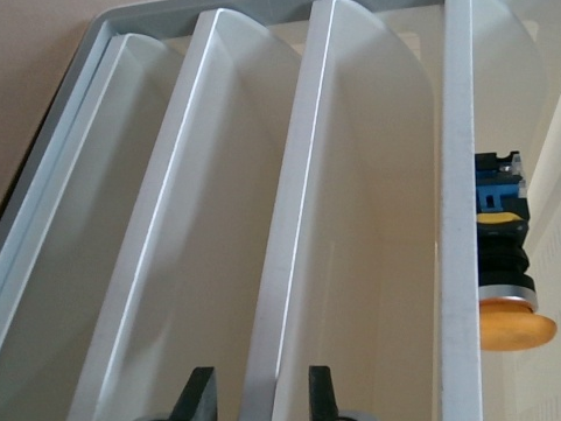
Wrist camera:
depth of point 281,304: 6.7 in
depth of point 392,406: 13.9 in
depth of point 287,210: 7.4 in
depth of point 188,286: 8.7 in
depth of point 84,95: 10.6 in
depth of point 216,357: 9.3 in
